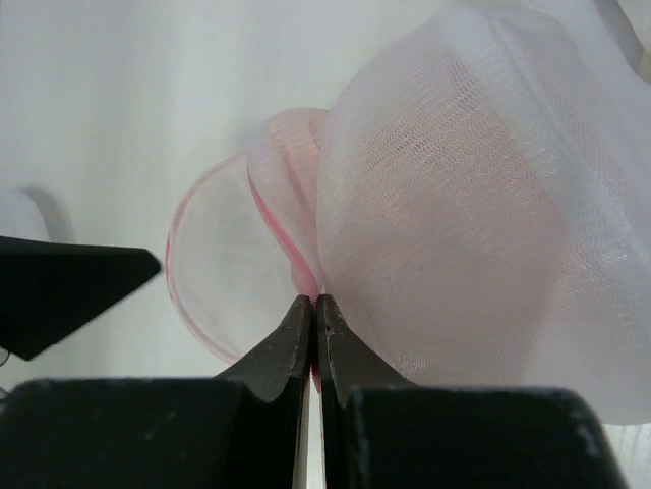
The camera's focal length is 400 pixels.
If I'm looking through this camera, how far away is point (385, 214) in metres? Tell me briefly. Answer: Somewhere near 0.213 meters.
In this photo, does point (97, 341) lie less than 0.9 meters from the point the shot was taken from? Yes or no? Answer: yes
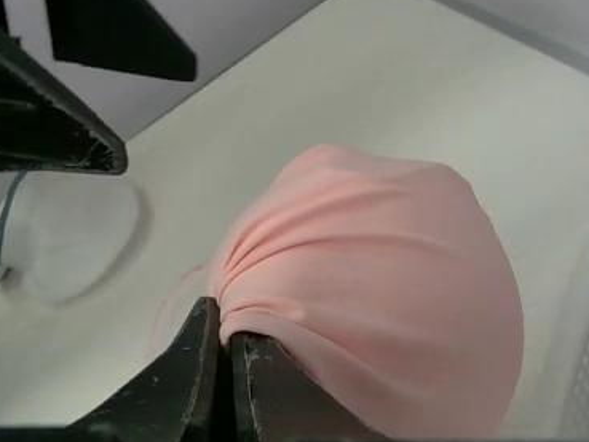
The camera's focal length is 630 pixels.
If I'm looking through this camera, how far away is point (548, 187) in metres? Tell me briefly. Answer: Somewhere near 0.577 meters.
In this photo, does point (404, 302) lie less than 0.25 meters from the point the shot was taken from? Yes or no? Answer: yes
